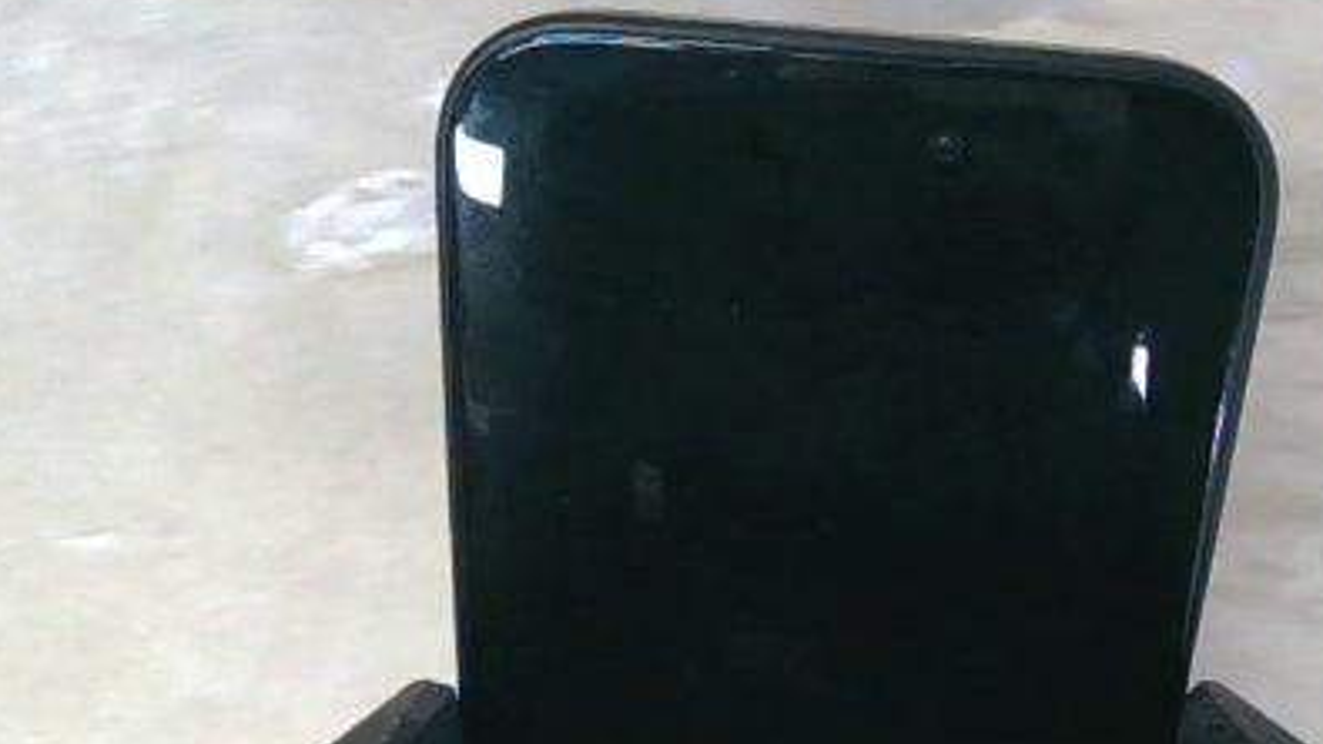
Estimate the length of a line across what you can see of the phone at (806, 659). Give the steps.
Physical span ≈ 7.0 cm
Edge pixels: (460, 632), (1184, 690)
Apparent span = √((1184 - 460)² + (690 - 632)²) = 726 px
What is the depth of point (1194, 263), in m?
0.124
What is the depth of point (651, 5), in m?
0.204
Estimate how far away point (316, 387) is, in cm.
21.3
